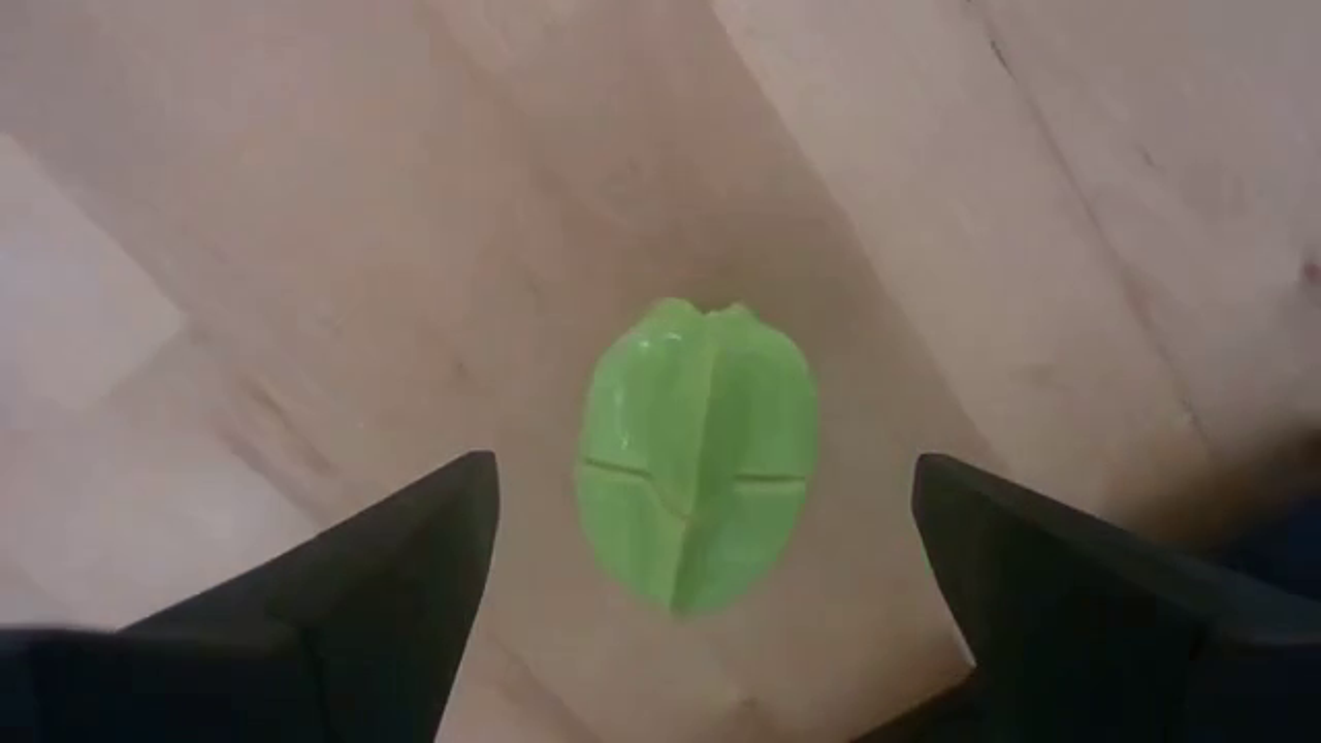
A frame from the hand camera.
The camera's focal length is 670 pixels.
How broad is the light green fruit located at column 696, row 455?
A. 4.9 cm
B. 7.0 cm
A
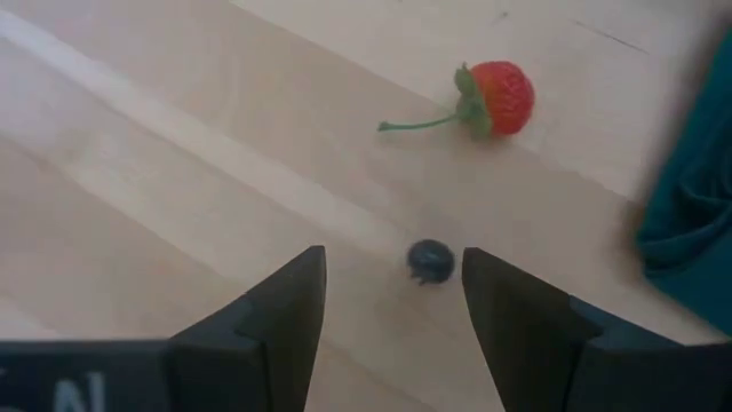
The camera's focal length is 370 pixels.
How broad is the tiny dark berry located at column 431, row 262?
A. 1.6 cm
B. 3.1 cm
A
